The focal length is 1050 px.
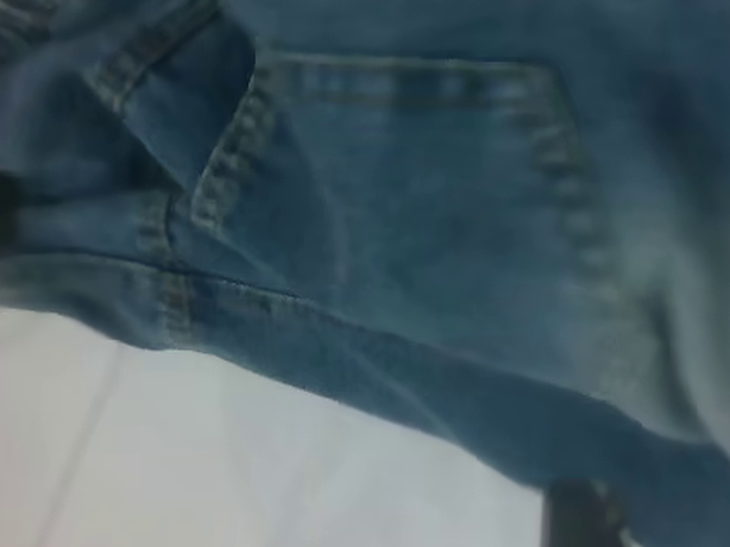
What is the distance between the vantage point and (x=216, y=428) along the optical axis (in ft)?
1.264

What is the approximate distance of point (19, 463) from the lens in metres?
0.458

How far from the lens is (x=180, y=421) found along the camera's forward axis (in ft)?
1.302

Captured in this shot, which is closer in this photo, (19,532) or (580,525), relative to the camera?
(580,525)

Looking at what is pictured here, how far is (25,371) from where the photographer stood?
1.484 feet

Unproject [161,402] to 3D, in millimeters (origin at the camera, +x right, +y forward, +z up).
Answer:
(-77, 403, -49)

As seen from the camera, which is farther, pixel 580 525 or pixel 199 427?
pixel 199 427

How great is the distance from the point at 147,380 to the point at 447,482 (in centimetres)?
13.9

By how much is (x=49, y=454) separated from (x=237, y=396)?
0.113 m

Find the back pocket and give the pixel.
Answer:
(404,188)

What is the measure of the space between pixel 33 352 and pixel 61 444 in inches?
1.59

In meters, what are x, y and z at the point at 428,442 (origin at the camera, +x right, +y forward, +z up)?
(0.020, 0.327, -0.053)

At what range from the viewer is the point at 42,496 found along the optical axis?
44.9 centimetres

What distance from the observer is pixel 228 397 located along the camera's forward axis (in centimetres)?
38.1

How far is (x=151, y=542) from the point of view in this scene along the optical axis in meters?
0.408

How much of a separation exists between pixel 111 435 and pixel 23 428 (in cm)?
5.6

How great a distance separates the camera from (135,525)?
1.358 ft
